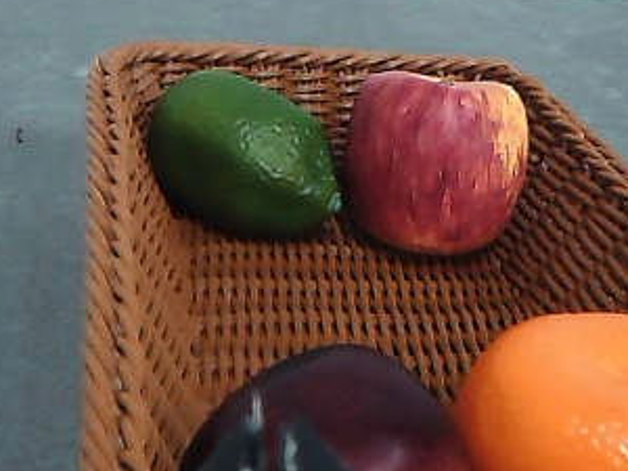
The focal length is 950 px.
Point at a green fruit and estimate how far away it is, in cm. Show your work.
Location: (241, 158)
Opposite edges: (153, 115), (340, 204)
Span in pixels = sqrt((340 - 153)^2 + (204 - 115)^2) = 207 px
Physical span ≈ 8.0 cm
Distance from the camera = focal length * physical span / span in pixels = 950 * 8.0 / 207 = 36.7 cm
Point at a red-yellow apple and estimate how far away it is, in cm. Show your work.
Location: (436, 149)
Opposite edges: (345, 154), (524, 175)
Span in pixels = sqrt((524 - 345)^2 + (175 - 154)^2) = 180 px
Physical span ≈ 6.7 cm
Distance from the camera = focal length * physical span / span in pixels = 950 * 6.7 / 180 = 35.4 cm
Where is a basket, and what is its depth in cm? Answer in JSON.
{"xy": [195, 306], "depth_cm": 33.6}
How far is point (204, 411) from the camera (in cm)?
29.1
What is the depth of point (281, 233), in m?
0.36
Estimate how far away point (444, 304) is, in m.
0.36
